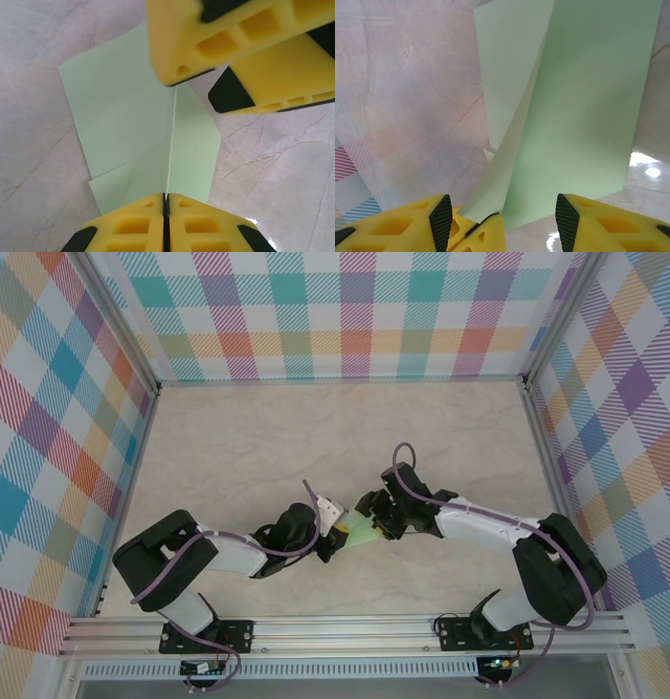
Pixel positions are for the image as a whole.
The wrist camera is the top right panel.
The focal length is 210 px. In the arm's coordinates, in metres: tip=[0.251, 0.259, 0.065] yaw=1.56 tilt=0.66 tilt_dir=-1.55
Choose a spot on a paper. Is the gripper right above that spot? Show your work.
Paper: at (576, 105)
Spot straight below the gripper: (553, 151)
Gap right in the image ≈ 0.009 m
Gap up in the image ≈ 0.032 m
Image right, in the arm's axes = (cos(yaw), sin(yaw)) = (cos(1.56), sin(1.56)) = (0.011, 1.000)
Image up, in the arm's axes = (-sin(yaw), cos(yaw)) = (-1.000, 0.011)
Move = gap right · image right + gap up · image up = 0.009 · (0.011, 1.000) + 0.032 · (-1.000, 0.011) = (-0.032, 0.009) m
New position = tip + move = (0.251, 0.259) + (-0.032, 0.009) = (0.219, 0.268) m
Distance to move = √((-0.032)² + 0.009²) = 0.033 m
Lined up (within 0.02 m)? 0.033 ≥ 0.02, so no
